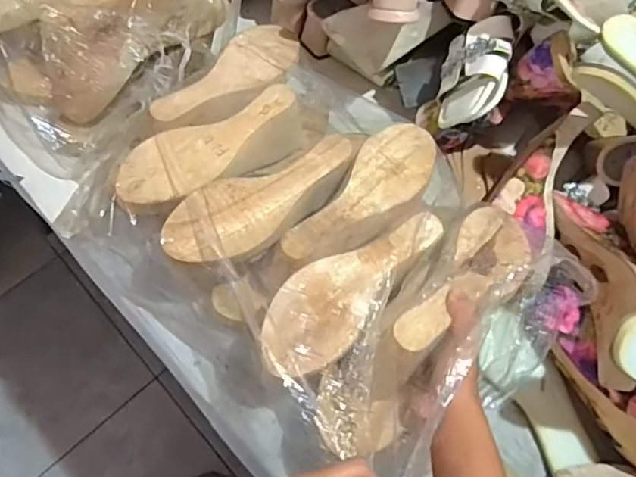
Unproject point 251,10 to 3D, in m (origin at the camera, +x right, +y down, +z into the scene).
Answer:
(-0.096, -0.328, 0.794)

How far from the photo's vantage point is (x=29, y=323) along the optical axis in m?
1.342

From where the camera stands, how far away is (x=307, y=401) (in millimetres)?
441

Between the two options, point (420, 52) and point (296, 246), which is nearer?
point (296, 246)

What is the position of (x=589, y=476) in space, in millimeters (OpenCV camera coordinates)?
(244, 214, 543)

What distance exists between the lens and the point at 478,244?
1.748ft

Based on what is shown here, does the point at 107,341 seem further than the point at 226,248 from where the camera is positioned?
Yes

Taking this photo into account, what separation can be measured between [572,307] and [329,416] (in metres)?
0.301

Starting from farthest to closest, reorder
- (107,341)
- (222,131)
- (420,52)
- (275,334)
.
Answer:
(107,341) > (420,52) > (222,131) > (275,334)

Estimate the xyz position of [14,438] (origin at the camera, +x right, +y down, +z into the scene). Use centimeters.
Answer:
(-65.7, 42.9, 122.2)

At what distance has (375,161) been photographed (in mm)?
566

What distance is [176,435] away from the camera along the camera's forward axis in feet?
4.214

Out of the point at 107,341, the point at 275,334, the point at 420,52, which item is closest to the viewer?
the point at 275,334

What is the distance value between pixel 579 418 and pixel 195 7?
592 mm

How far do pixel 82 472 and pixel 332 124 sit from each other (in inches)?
38.68

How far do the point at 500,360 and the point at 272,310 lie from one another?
22.6 centimetres

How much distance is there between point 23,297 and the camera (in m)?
1.357

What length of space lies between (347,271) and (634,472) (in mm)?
320

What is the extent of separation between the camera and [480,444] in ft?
1.442

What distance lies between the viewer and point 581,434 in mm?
577

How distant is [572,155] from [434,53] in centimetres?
22.0

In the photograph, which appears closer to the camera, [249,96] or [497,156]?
[249,96]

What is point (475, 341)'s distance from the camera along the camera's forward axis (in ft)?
1.394
